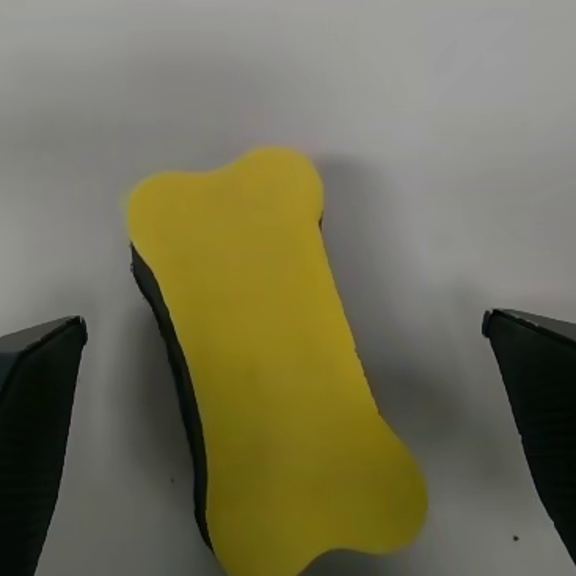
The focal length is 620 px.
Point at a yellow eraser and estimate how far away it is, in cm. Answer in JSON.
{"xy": [306, 473], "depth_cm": 9.2}
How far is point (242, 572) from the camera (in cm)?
8.8
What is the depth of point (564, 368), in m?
0.080
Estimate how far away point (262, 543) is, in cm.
8.9
